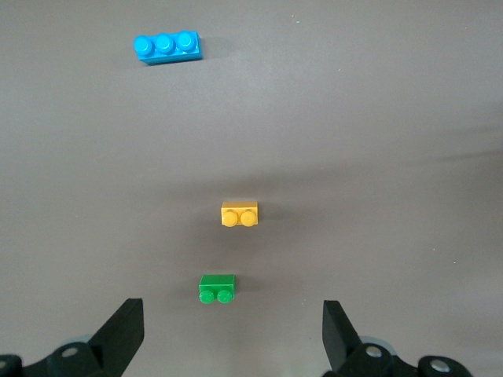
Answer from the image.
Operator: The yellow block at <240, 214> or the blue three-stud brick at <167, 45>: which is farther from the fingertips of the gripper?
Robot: The blue three-stud brick
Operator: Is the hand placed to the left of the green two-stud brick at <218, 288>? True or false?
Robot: False
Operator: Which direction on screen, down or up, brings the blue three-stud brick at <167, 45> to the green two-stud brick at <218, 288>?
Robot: Down
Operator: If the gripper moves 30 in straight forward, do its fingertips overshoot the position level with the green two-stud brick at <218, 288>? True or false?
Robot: True
